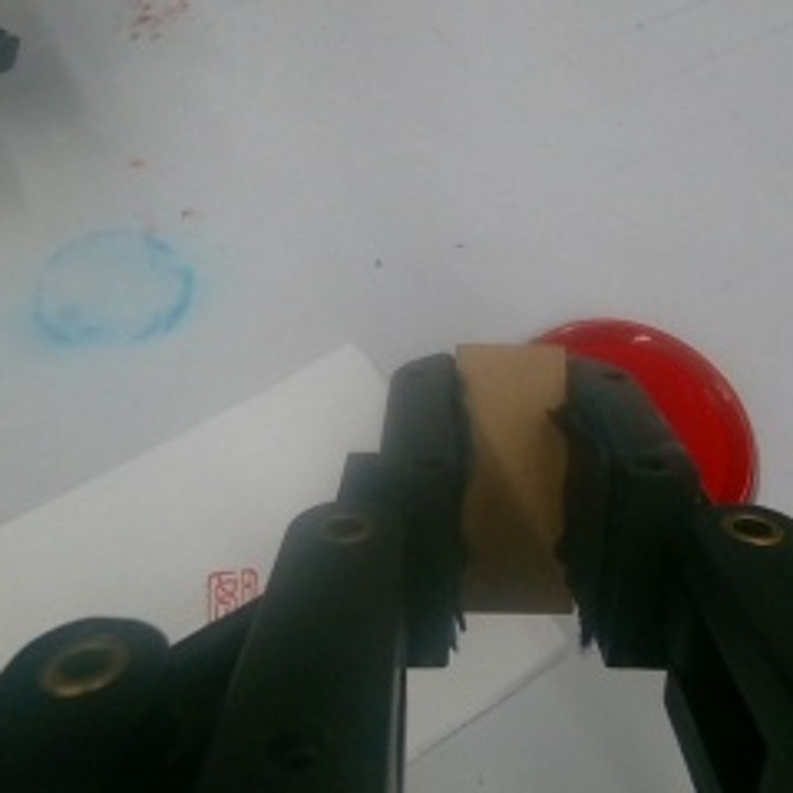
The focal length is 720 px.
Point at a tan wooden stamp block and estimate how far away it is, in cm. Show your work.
Location: (510, 480)
Edge pixels: (510, 344), (517, 611)
Span in pixels = √((517 − 510)² + (611 − 344)²) = 267 px
Physical span ≈ 3.6 cm
Depth = focal length × physical span ÷ span in pixels = 720 × 3.6 ÷ 267 = 9.7 cm
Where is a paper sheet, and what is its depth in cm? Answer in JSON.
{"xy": [147, 546], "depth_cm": 19.1}
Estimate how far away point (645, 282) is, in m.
0.245
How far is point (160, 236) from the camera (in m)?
0.237
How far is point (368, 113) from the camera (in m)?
0.270
